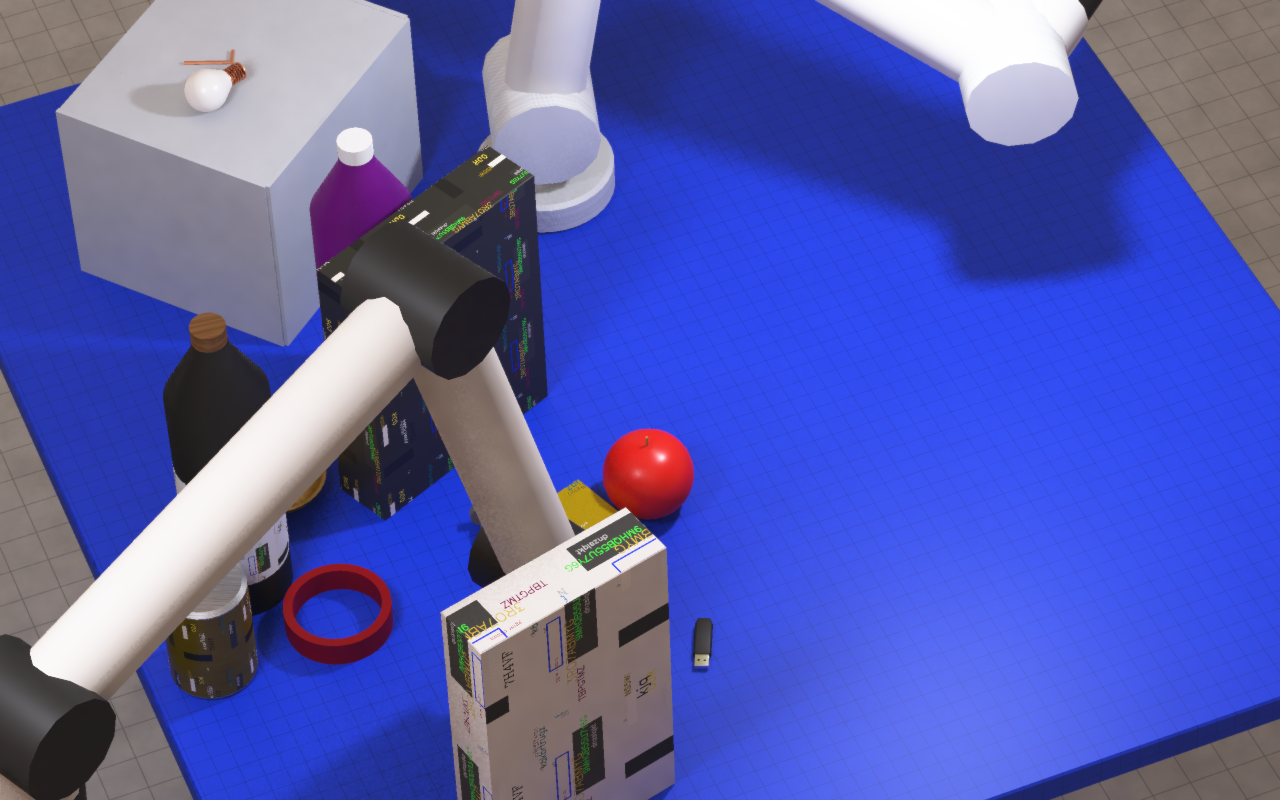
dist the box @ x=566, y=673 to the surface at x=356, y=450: 1.5 ft
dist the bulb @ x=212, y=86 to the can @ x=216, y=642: 1.7 ft
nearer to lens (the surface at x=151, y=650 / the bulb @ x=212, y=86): the surface at x=151, y=650
